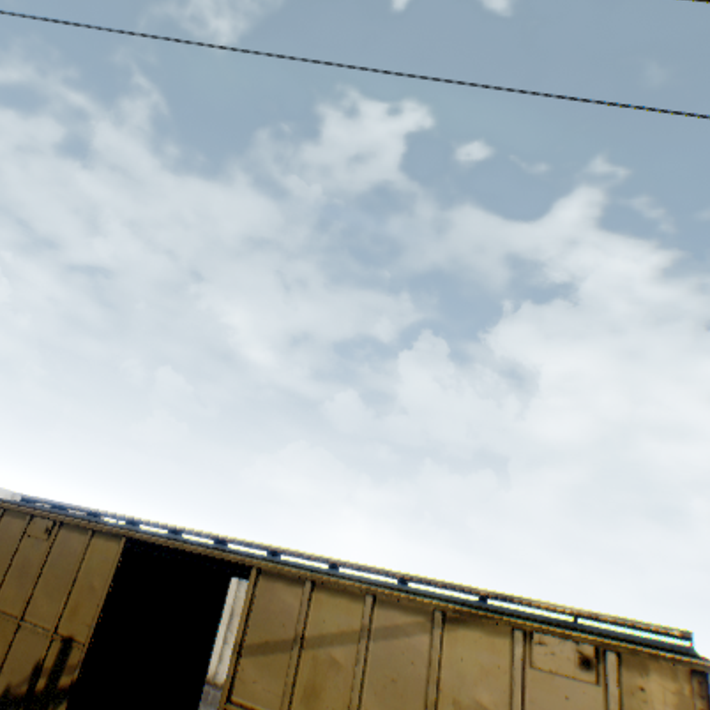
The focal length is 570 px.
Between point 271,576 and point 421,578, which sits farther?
point 421,578

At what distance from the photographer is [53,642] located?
9020mm

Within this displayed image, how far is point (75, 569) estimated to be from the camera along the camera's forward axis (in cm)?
944

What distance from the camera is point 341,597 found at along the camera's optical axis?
7766 millimetres

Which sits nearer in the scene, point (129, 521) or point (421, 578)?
point (421, 578)

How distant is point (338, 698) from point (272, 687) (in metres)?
0.88

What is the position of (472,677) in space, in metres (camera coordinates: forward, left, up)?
(6.92, -1.16, -3.38)

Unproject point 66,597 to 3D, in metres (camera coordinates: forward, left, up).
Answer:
(9.24, 4.76, -3.87)

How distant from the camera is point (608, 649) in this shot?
6.58m

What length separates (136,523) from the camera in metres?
11.6

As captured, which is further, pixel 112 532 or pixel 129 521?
pixel 129 521

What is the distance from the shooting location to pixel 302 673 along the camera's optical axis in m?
7.53

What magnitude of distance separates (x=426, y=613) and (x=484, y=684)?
86 centimetres

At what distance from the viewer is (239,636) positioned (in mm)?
7964

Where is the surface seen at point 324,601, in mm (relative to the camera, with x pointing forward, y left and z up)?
(7825, 499, -3081)

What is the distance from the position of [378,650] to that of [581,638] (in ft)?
7.31

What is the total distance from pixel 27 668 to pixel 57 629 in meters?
0.68

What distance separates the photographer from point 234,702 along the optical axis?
25.2ft

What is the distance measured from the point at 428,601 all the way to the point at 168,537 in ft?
13.6

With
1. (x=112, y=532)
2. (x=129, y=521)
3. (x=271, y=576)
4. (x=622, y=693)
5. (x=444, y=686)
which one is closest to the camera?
(x=622, y=693)

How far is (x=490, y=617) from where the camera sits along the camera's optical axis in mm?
7032

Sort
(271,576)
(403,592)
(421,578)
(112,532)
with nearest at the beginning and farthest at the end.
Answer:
1. (403,592)
2. (271,576)
3. (421,578)
4. (112,532)

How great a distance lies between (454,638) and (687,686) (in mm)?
2151
